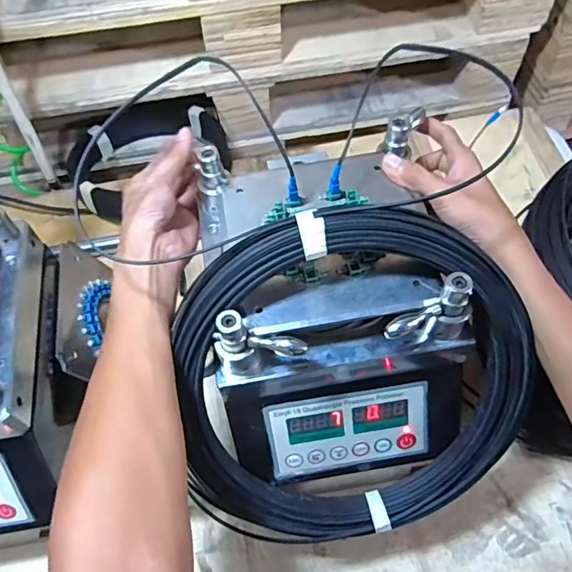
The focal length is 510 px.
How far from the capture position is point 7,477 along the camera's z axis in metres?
0.464

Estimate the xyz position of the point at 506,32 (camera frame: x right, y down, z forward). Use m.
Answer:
(0.371, -0.423, 0.912)

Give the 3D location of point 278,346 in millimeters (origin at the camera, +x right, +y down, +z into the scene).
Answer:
(-6, 49, 398)

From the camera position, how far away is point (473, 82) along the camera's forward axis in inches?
39.45

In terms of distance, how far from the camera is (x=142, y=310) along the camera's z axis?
401mm

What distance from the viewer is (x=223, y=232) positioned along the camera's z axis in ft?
1.518

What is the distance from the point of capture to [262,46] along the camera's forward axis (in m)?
0.850

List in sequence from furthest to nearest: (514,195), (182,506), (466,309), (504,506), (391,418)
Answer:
1. (514,195)
2. (504,506)
3. (391,418)
4. (466,309)
5. (182,506)

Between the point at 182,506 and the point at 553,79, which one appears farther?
the point at 553,79

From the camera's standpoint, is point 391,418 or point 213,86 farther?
point 213,86

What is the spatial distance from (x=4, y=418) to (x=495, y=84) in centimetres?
97.1

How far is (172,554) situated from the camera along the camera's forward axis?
0.285 m

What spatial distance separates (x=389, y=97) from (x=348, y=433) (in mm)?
745

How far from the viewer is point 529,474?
594 millimetres

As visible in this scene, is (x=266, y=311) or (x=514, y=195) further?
(x=514, y=195)

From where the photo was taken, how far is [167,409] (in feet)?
1.172

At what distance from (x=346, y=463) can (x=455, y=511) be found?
0.579 feet

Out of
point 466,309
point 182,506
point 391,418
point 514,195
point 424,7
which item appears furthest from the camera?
point 424,7

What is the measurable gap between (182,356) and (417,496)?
27.0cm

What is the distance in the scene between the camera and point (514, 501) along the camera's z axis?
57.8 centimetres

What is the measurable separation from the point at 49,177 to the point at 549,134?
0.844 meters

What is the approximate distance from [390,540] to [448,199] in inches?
14.81

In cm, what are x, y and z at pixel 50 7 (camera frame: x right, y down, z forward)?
(-33.4, -38.9, 76.2)
